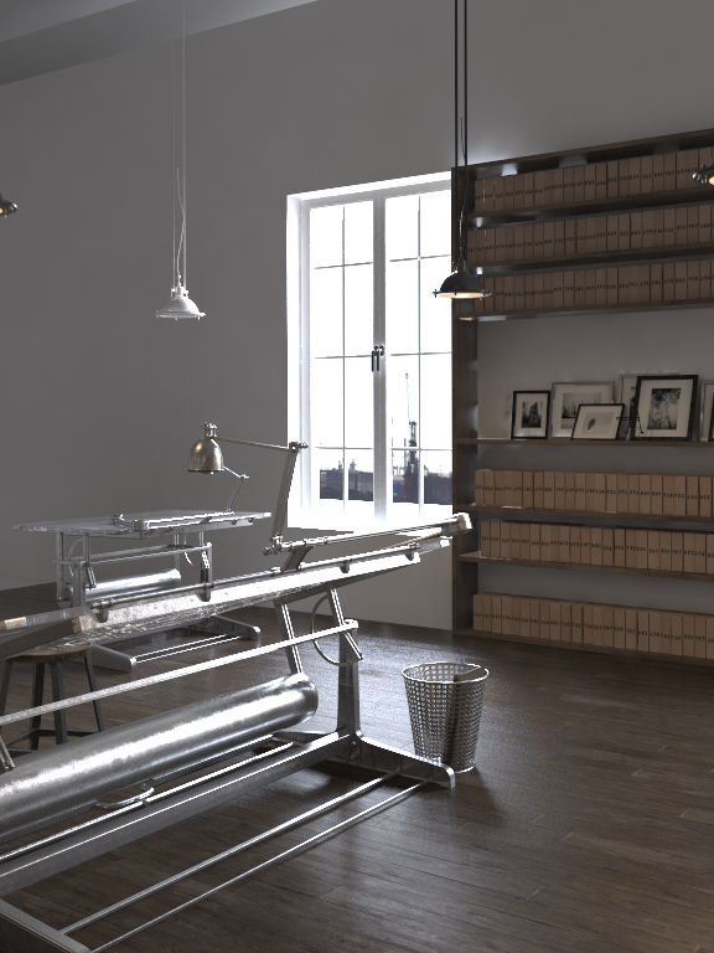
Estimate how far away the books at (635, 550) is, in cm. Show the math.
Edges: (636, 529), (635, 567)
Physical size ≈ 22.8 cm
Size in the image = √((636 - 635)² + (567 - 529)²) = 38 px
Focal length ≈ 1100 px
Depth = focal length · physical size / size in the image = 1100 · 22.8 / 38 = 660.0 cm
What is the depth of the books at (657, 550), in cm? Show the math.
Edges: (659, 531), (659, 569)
Physical size ≈ 22.8 cm
Size in the image = 569 - 531 = 38 px
Depth = focal length · physical size / size in the image = 1100 · 22.8 / 38 = 660.0 cm
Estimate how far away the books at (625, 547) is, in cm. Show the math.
Edges: (625, 529), (625, 567)
Physical size ≈ 22.9 cm
Size in the image = 567 - 529 = 38 px
Depth = focal length · physical size / size in the image = 1100 · 22.9 / 38 = 662.9 cm
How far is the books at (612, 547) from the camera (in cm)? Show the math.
Edges: (613, 529), (613, 566)
Physical size ≈ 22.2 cm
Size in the image = 566 - 529 = 37 px
Depth = focal length · physical size / size in the image = 1100 · 22.2 / 37 = 660.0 cm
